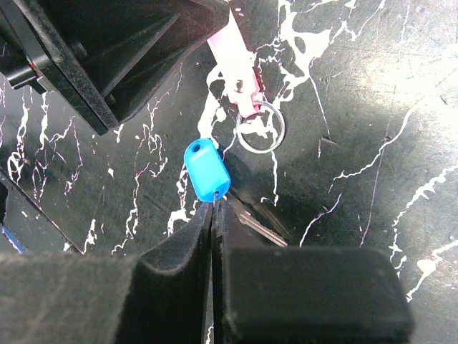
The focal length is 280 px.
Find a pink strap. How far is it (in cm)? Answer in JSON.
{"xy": [226, 43], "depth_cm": 16.2}
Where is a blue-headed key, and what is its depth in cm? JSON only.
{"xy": [210, 179], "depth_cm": 16.1}
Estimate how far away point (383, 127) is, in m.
0.134
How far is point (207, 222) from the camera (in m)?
0.114
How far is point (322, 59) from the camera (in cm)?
14.2
